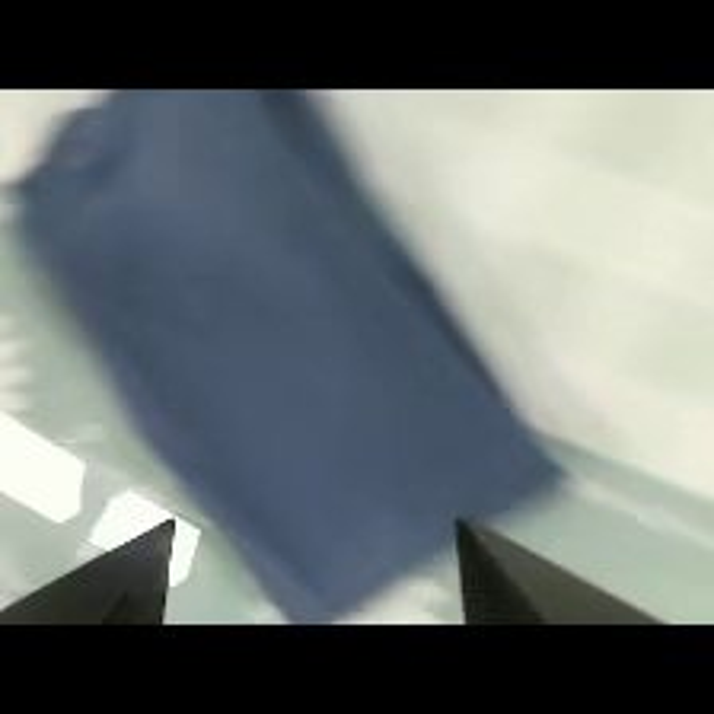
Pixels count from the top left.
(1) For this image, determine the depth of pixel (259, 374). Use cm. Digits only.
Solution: 41.5
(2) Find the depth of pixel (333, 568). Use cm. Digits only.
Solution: 42.6
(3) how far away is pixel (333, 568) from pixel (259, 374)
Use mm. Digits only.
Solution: 121
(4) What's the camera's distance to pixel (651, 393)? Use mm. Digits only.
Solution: 330
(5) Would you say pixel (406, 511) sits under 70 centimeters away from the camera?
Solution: yes
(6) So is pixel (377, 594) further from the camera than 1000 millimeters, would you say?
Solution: no
